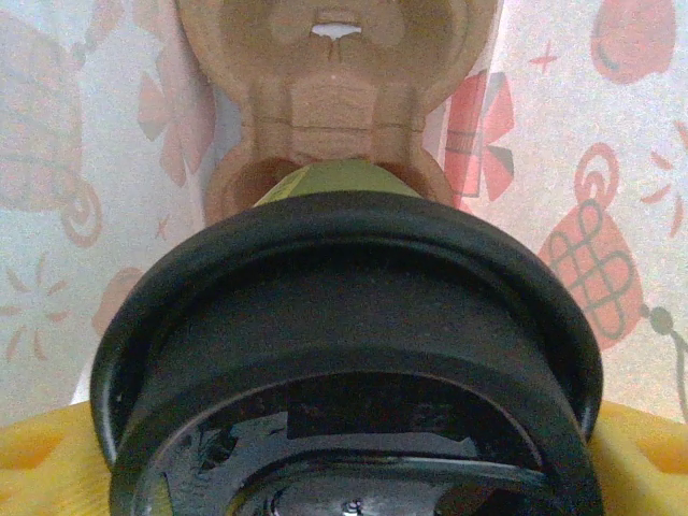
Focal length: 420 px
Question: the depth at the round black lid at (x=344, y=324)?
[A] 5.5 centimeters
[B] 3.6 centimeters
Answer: A

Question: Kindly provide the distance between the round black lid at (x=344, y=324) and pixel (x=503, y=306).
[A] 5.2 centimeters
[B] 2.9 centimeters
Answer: B

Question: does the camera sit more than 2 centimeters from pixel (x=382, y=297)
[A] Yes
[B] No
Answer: A

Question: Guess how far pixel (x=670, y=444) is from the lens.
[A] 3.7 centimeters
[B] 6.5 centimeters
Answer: B

